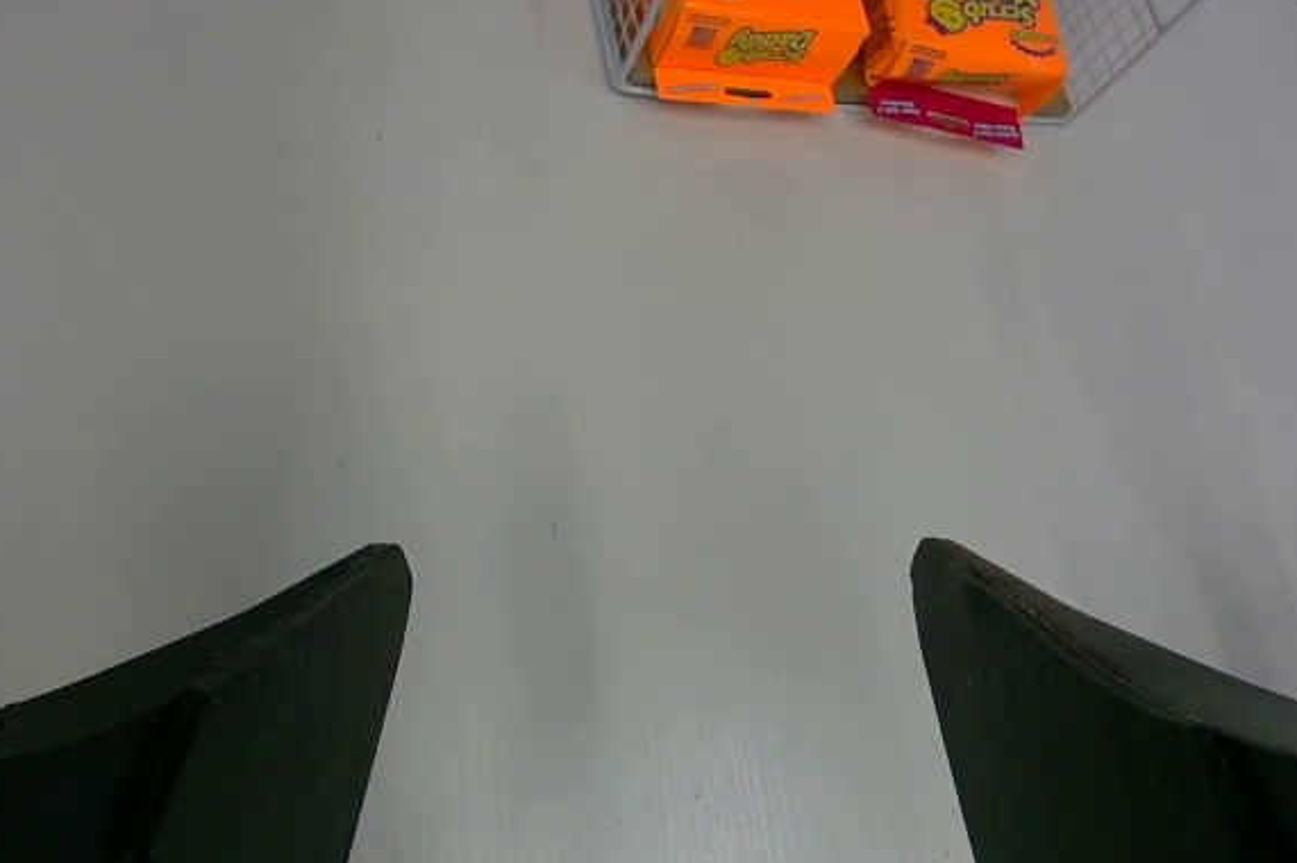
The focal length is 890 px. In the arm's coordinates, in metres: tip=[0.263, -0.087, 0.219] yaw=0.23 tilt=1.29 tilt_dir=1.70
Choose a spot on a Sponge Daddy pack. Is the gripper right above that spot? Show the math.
Sponge Daddy pack: at (764, 23)
Spot straight below the gripper: (479, 707)
Gap right in the picture: about 0.098 m
Gap up in the picture: about 0.311 m
Picture right, in the arm's axes = (cos(yaw), sin(yaw)) = (cos(0.23), sin(0.23)) = (0.974, 0.228)
Picture up, in the arm's axes = (-sin(yaw), cos(yaw)) = (-0.228, 0.974)
Move = gap right * picture right + gap up * picture up = 0.098 * (0.974, 0.228) + 0.311 * (-0.228, 0.974) = (0.025, 0.325) m
Target = tip + move = (0.263, -0.087) + (0.025, 0.325) = (0.288, 0.238) m
Length of the move = sqrt(0.025^2 + 0.325^2) = 0.326 m
Lined up (within 0.02 m)? 0.326 >= 0.02, so no
